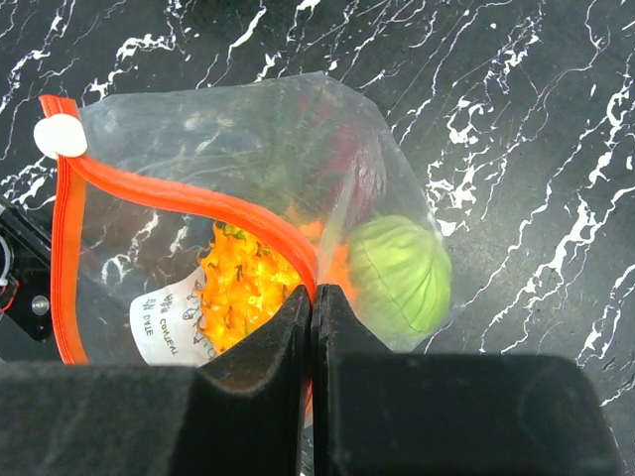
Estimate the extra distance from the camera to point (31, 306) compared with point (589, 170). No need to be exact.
10 centimeters
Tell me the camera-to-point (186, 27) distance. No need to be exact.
43 centimeters
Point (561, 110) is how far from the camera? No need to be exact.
36 centimeters
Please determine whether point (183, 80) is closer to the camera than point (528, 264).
no
